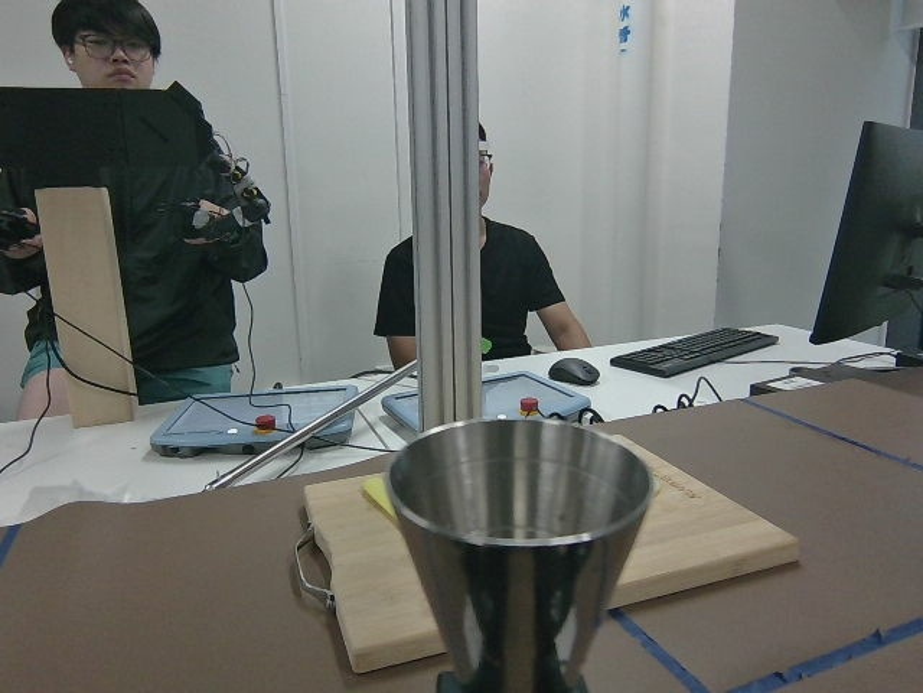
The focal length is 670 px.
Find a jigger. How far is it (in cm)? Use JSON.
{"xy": [521, 513], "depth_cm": 15.1}
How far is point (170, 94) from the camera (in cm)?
108.0
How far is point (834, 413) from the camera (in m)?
0.800
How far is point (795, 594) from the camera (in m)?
0.455
